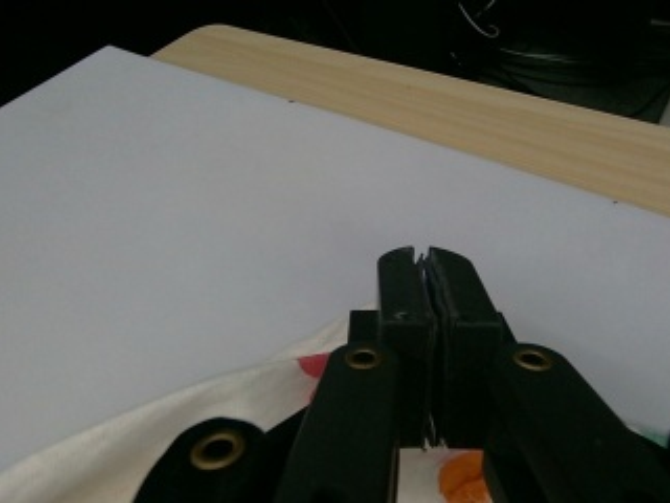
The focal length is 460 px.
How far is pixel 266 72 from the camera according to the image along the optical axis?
0.373 meters

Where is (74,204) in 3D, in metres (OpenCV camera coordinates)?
(-0.147, -0.027, 0.270)

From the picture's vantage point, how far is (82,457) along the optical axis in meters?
0.169

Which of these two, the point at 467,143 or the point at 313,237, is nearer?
the point at 313,237

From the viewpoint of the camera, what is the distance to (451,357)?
2.90 inches

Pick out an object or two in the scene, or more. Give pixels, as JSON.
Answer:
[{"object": "cloth", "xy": [246, 403]}]

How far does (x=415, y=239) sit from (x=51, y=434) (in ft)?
0.537

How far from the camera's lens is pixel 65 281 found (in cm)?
23.2

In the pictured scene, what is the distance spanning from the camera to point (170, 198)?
0.849 ft

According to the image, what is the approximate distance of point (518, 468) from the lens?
6.4 cm

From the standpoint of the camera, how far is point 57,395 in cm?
19.1

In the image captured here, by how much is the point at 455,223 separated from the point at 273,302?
91 mm

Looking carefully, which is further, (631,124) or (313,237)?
(631,124)

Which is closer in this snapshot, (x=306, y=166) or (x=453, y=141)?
(x=306, y=166)

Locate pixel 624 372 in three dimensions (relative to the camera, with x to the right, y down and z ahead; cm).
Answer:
(10.3, 4.3, 15.2)

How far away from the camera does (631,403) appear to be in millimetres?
145

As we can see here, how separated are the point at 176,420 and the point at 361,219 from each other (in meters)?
0.117

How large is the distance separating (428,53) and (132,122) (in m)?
1.079
